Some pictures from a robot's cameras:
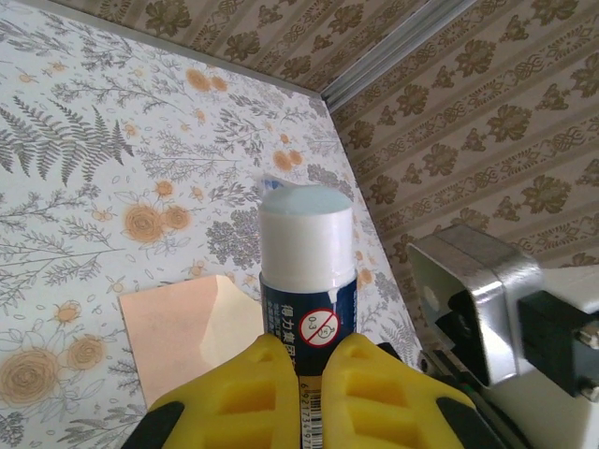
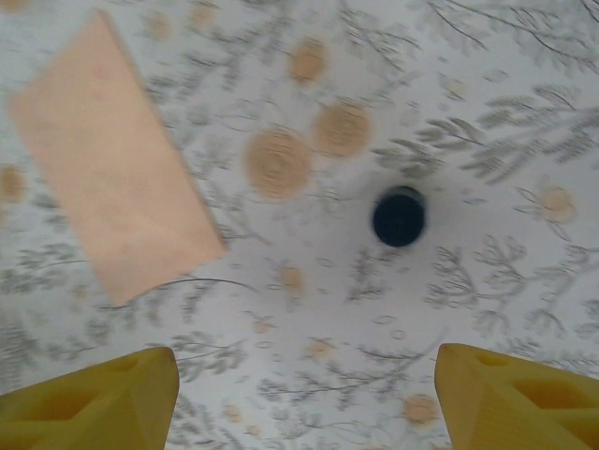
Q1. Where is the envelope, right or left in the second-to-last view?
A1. Left.

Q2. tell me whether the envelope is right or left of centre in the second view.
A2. Left.

